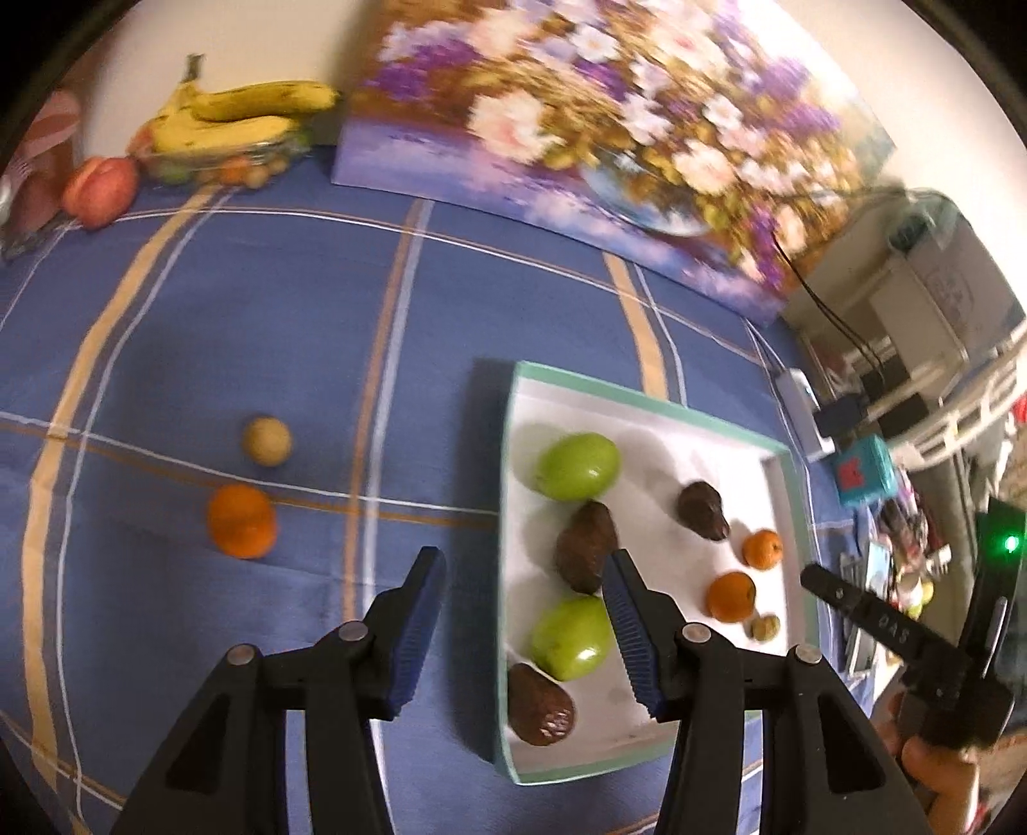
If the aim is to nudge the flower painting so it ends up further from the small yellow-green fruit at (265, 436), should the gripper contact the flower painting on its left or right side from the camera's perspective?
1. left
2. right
1. left

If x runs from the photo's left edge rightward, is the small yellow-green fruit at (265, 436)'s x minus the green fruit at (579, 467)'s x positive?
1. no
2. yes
1. no

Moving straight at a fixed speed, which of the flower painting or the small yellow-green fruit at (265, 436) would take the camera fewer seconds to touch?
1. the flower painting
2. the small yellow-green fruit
2. the small yellow-green fruit

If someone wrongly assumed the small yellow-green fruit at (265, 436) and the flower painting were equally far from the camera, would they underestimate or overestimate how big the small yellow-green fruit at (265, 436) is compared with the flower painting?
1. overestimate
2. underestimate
1. overestimate

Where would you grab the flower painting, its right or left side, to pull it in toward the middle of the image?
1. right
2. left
2. left

